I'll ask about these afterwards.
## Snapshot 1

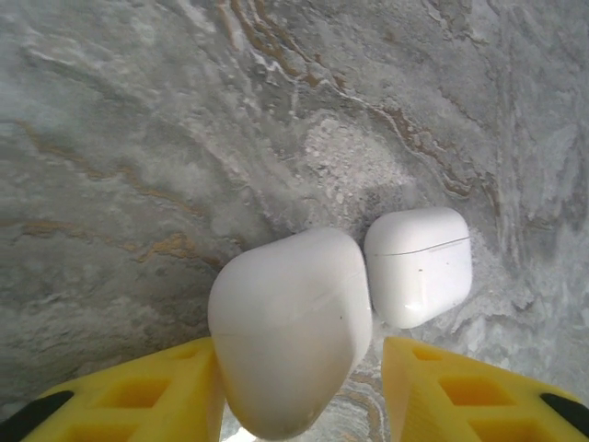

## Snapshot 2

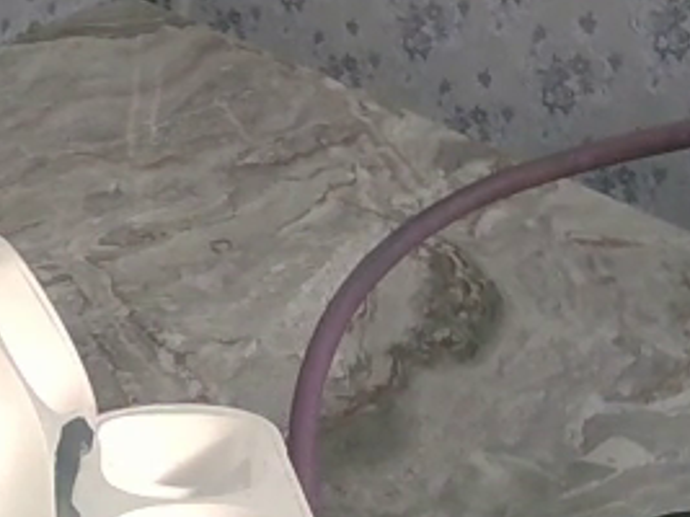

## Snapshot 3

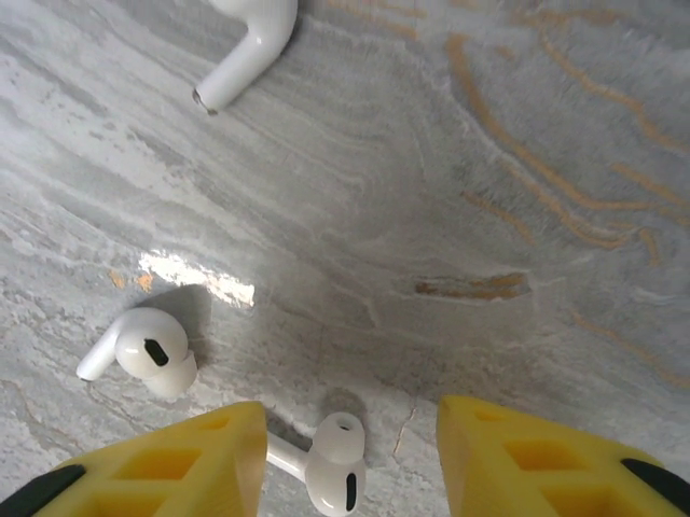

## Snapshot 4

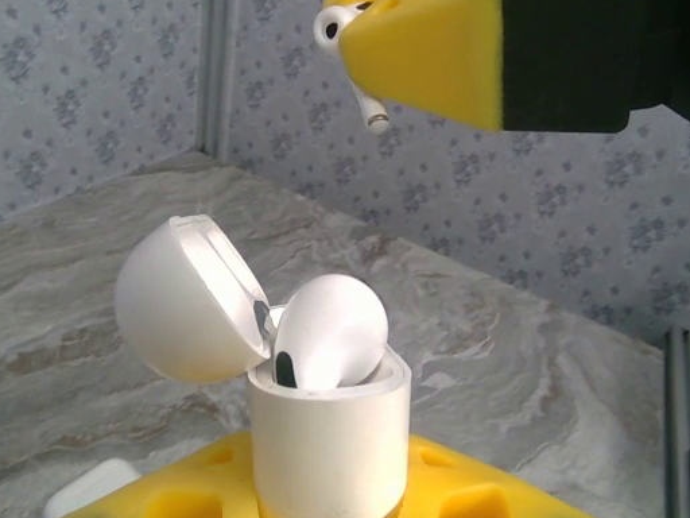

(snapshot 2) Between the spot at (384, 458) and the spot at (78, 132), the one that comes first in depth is the spot at (384, 458).
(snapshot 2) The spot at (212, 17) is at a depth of 35.3 inches.
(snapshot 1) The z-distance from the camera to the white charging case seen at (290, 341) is 3.0 inches.
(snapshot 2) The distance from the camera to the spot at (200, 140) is 26.4 inches.
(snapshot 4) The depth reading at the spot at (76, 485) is 12.8 inches.
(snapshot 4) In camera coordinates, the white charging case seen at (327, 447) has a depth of 2.4 inches.
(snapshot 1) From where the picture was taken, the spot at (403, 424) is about 2.8 inches away.
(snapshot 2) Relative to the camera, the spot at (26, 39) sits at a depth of 29.2 inches.
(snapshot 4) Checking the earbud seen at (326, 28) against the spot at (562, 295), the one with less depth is the earbud seen at (326, 28).
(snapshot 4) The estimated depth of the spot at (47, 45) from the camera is 22.8 inches.
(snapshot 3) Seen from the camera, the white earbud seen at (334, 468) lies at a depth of 4.0 inches.
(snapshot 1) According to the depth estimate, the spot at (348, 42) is 5.8 inches from the camera.
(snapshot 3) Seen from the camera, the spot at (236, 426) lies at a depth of 3.0 inches.
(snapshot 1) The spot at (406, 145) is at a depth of 6.7 inches.
